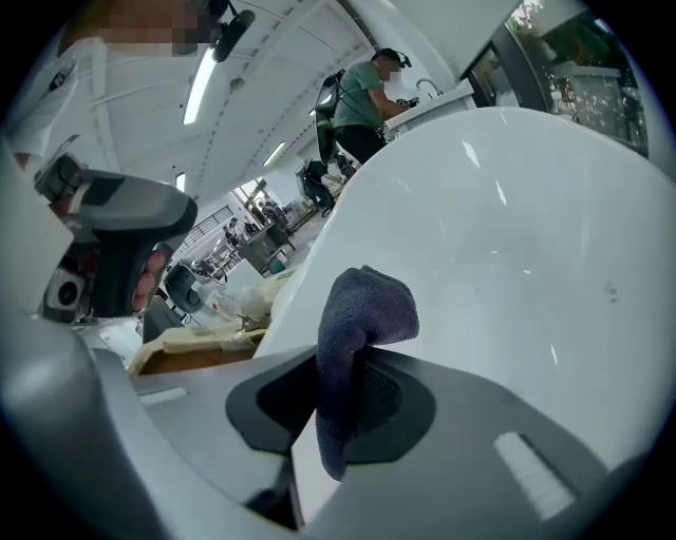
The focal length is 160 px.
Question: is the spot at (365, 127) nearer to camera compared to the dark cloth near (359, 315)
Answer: no

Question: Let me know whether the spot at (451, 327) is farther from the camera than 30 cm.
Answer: yes

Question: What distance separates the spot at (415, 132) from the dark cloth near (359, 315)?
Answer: roughly 86.2 cm

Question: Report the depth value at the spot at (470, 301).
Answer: roughly 44.3 cm

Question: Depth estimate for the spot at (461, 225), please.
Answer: roughly 53.4 cm

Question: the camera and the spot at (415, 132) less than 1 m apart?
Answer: yes

